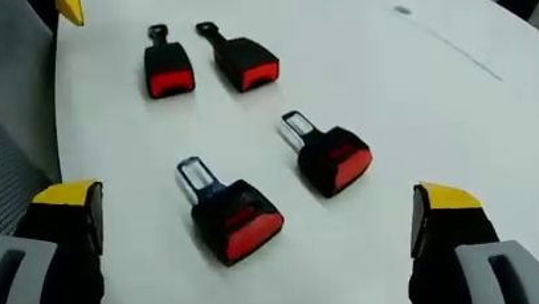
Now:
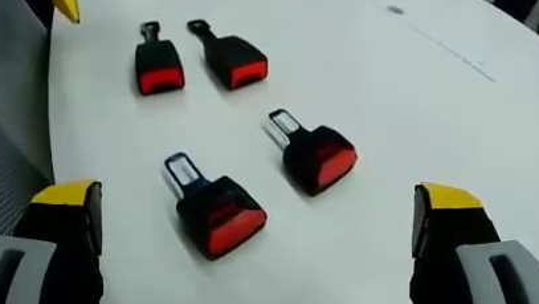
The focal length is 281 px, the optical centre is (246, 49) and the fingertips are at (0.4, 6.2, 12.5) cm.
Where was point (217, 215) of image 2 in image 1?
[234, 220]
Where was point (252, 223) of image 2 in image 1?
[269, 227]
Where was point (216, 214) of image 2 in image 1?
[233, 218]
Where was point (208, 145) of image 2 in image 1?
[221, 148]
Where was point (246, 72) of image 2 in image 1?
[257, 74]
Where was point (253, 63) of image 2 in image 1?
[264, 64]
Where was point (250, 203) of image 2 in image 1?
[268, 207]
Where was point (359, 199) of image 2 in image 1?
[374, 201]
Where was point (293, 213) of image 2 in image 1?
[309, 215]
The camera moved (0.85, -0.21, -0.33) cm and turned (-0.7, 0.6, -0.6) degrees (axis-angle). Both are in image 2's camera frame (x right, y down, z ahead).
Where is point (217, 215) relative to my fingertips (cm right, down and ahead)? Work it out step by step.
Same point in image 1: (234, 220)
Lens distortion: too large to triangulate
Estimated depth ≈ 16.1 cm
Right of the camera ≈ -1.9 cm
Down from the camera ≈ 10.9 cm
From the fingertips = (right, down, depth) − fingertips = (-1.9, 10.9, 16.1) − (0.4, 6.2, 12.5) = (-2.3, 4.7, 3.6) cm
Is that point where the fingertips would close? no
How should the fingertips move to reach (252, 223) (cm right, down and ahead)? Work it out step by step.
Same point in image 1: (269, 227)
Lens distortion: too large to triangulate
Estimated depth ≈ 16.4 cm
Right of the camera ≈ 0.4 cm
Down from the camera ≈ 11.7 cm
From the fingertips = (right, down, depth) − fingertips = (0.4, 11.7, 16.4) − (0.4, 6.2, 12.5) = (0.0, 5.5, 3.9) cm
Is that point where the fingertips would close? no
